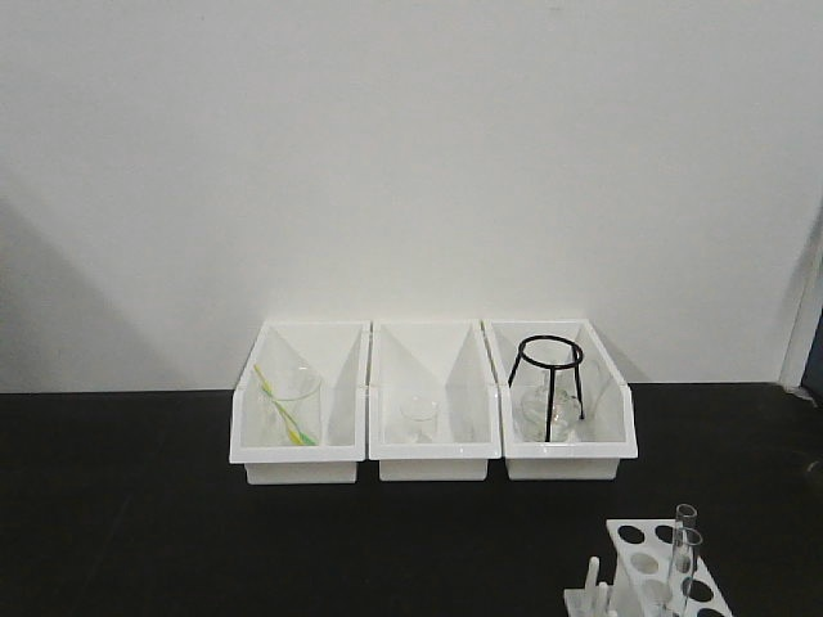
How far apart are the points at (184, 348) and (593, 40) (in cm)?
69.3
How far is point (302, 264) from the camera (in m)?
0.873
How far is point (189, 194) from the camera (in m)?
0.834
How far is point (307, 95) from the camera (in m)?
0.786
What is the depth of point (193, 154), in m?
0.816
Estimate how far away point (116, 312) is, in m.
0.906
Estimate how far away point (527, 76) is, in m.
0.784
